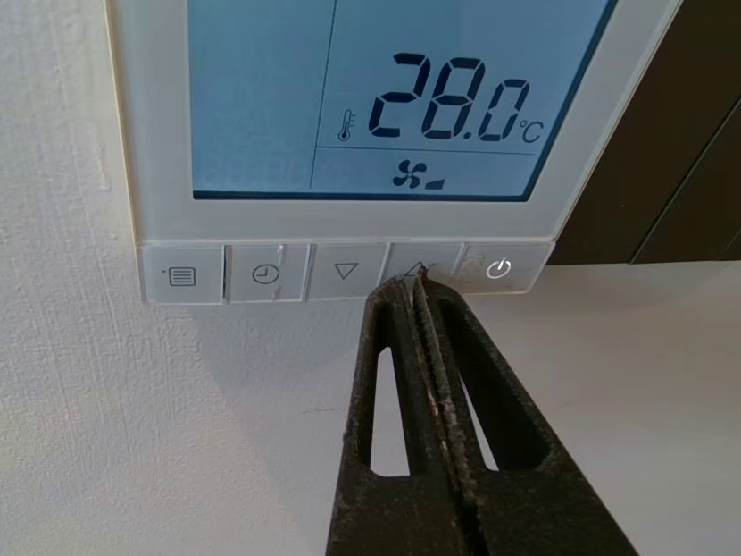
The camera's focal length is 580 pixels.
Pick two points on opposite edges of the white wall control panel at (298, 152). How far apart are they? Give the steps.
True size ≈ 8.5 cm
Edges: (124, 152), (602, 152)
Size in pixels = 602 - 124 = 478 px
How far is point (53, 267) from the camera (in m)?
0.121
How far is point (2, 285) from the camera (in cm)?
12.2
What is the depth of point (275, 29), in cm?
8.2
